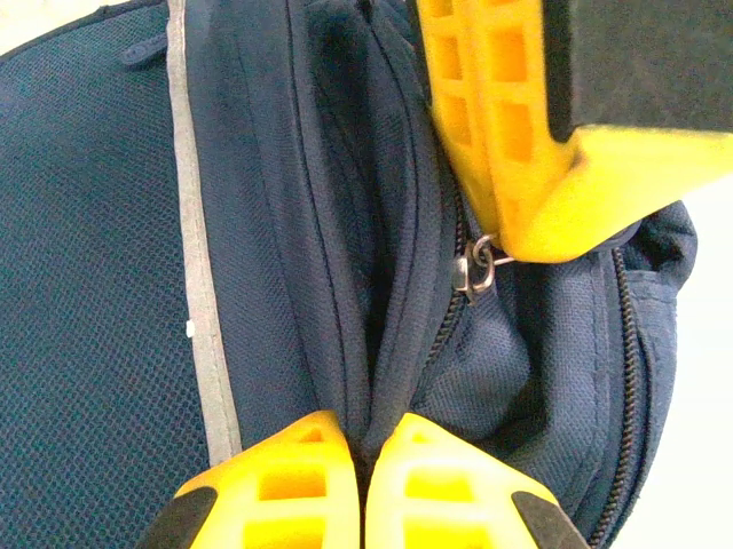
nearest to cam (point (x=570, y=192)|point (x=97, y=217)): Point (x=570, y=192)
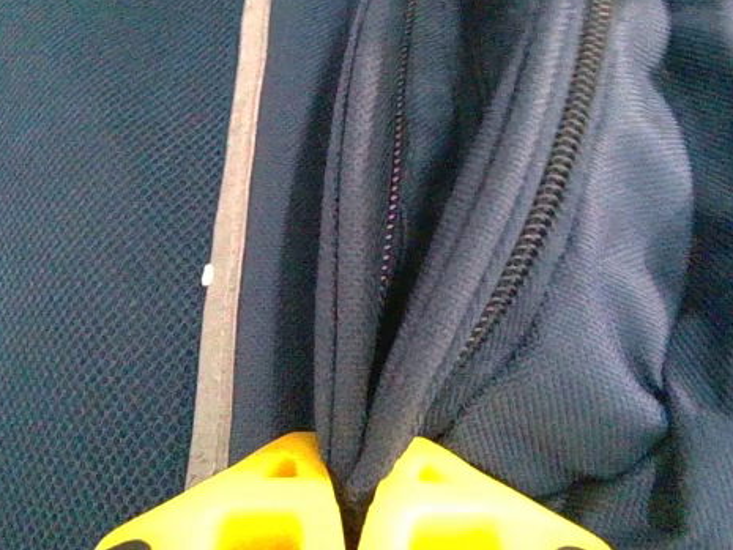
nearest to cam (point (x=492, y=396)|point (x=120, y=352)): Point (x=492, y=396)
